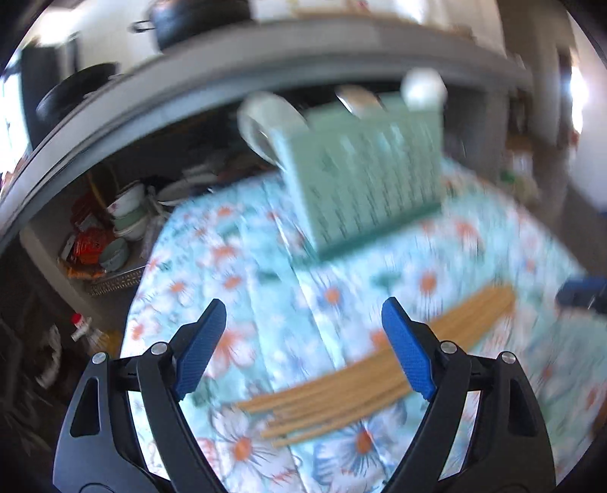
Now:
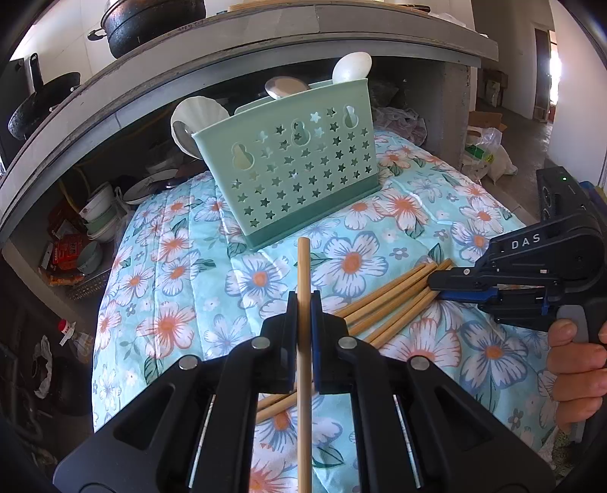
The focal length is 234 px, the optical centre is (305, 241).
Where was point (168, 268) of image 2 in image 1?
[219, 276]
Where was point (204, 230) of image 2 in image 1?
[259, 238]
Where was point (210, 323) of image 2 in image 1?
[276, 341]
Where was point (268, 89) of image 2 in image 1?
[342, 98]
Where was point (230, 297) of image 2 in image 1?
[298, 312]
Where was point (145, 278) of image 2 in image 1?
[190, 285]
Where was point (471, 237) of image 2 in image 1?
[524, 263]
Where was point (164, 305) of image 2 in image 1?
hidden
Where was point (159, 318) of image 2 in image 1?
hidden
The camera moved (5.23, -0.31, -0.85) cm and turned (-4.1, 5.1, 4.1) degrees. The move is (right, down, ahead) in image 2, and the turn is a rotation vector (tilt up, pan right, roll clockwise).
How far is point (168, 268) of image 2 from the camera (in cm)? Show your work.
In image 1: (219, 276)
Lens distortion: too large to triangulate
Depth ~ 24.8 cm
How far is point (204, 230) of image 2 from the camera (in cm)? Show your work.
In image 1: (259, 238)
Lens distortion: too large to triangulate
Depth ~ 29.2 cm
